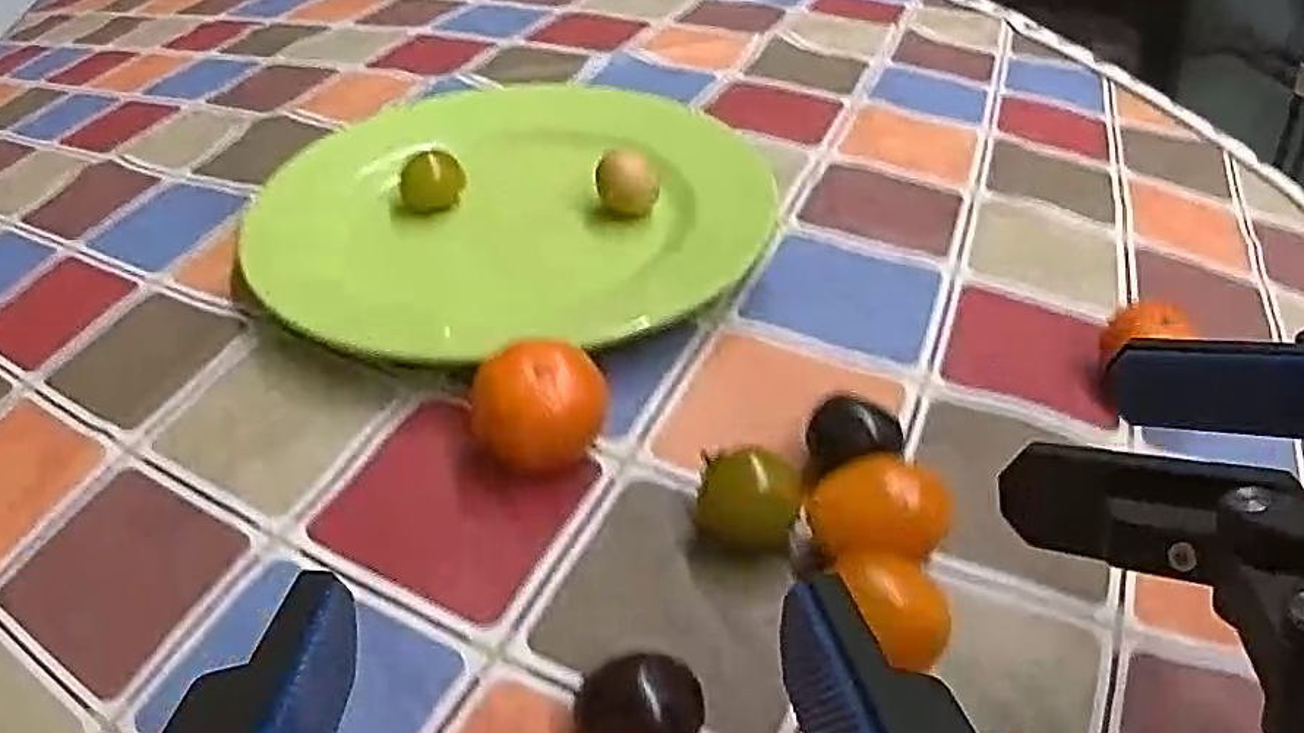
Operator: Dragging both straight at the camera, does the small yellow fruit at x=622, y=182 reach it after the orange at x=542, y=400? Answer in JSON.
Robot: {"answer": "yes"}
Operator: If the camera focused exactly on the small yellow fruit at x=622, y=182, would the orange at x=542, y=400 be blurred because it lies behind the focus or in front of the focus? Answer in JSON.
Robot: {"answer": "in front of the focus"}
Operator: If you rotated this photo by 180 degrees, would the small yellow fruit at x=622, y=182 be the higher of the two, compared with the orange at x=542, y=400? Answer in JSON.
Robot: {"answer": "no"}
